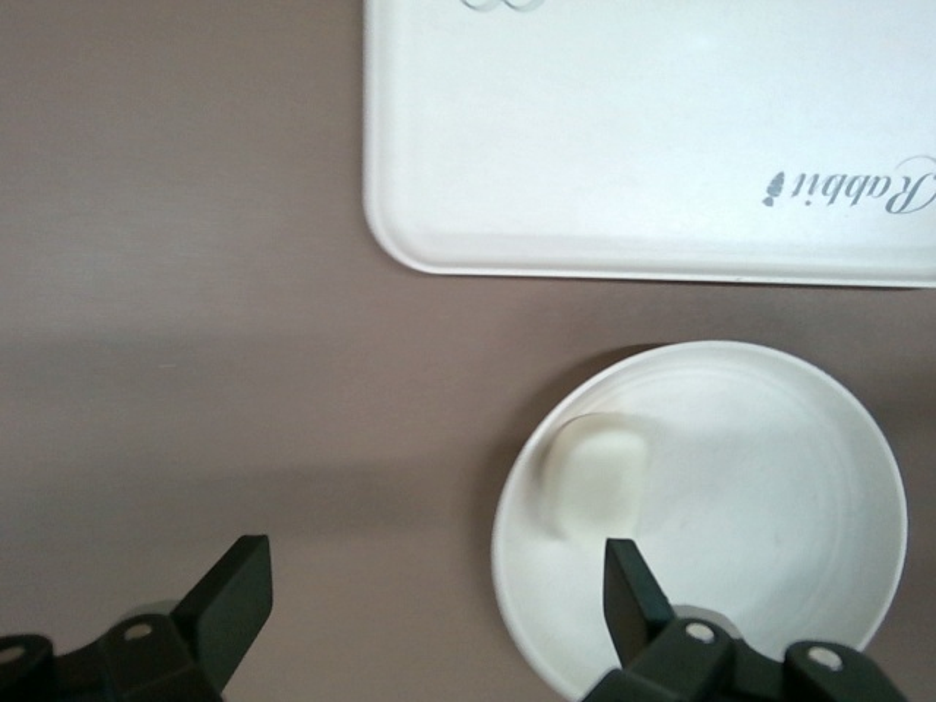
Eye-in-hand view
**Does the plate near (759,484) appear somewhere other than left of the photo's centre? Return JSON.**
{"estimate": "yes"}

**Could a small leftward step, from the camera's view, help line the gripper up with the bun? Return JSON.**
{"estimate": "no"}

